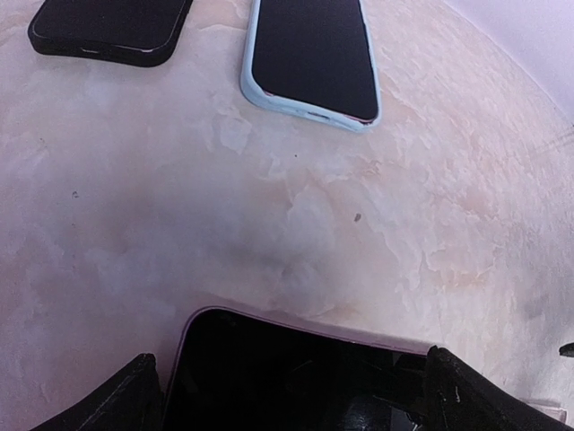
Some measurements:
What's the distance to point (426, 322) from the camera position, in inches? Close to 6.0 inches.
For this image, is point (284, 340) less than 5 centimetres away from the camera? No
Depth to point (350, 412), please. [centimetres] Looks like 11.9 centimetres.
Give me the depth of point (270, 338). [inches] 4.5 inches, roughly.
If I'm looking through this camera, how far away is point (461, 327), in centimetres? Roughly 16.3 centimetres from the viewpoint.
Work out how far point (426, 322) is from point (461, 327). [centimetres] About 3.4 centimetres.
